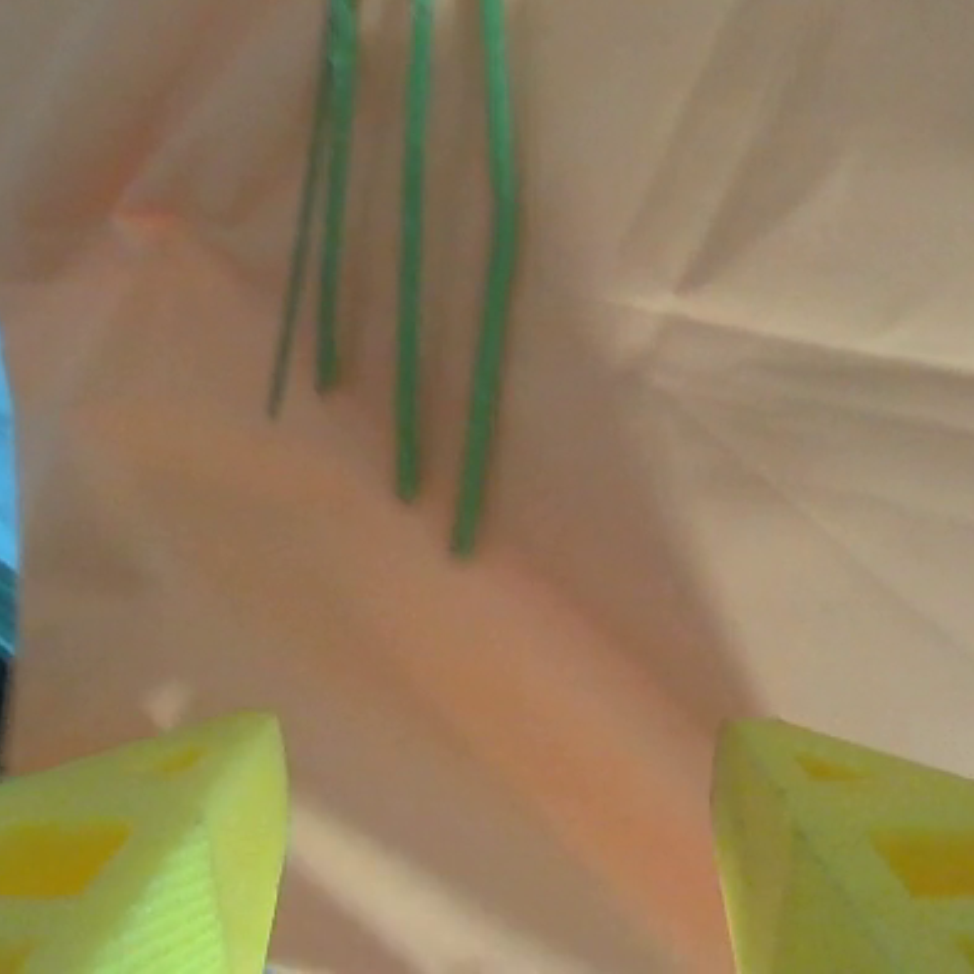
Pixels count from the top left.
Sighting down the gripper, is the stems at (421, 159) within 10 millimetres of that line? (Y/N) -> N
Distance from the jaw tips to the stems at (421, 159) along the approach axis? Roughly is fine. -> About 17 centimetres.
